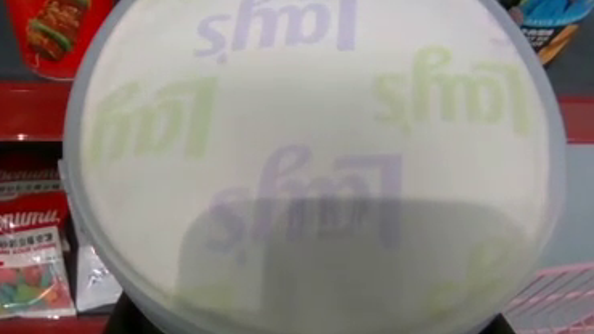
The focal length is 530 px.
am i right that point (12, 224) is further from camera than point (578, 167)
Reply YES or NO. NO
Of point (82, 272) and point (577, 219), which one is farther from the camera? point (577, 219)
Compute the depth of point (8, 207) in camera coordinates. 68.4 cm
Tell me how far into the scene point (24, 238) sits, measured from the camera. 66.1 cm
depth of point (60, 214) 68.3 cm
